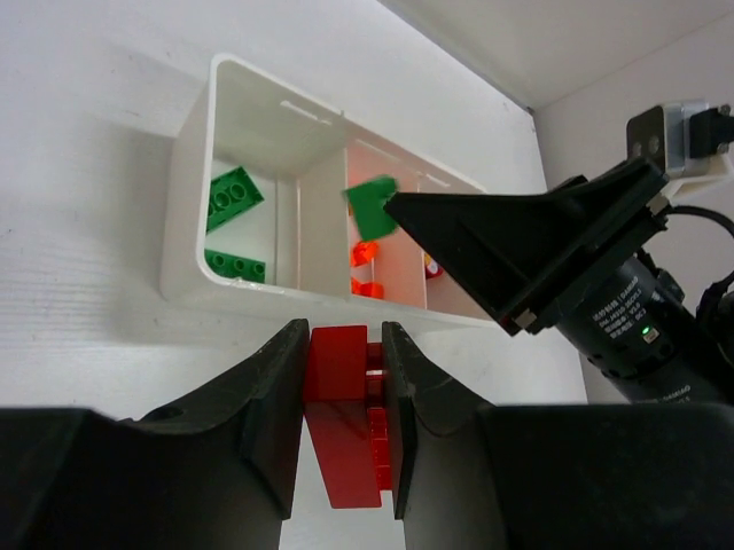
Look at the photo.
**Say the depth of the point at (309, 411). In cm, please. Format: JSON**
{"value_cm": 12.6}

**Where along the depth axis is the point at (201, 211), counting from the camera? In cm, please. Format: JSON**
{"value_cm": 22.7}

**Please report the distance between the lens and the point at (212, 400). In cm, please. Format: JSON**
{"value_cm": 8.2}

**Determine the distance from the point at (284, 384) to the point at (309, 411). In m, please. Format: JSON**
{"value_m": 0.032}

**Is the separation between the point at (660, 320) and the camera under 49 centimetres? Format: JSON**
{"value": true}

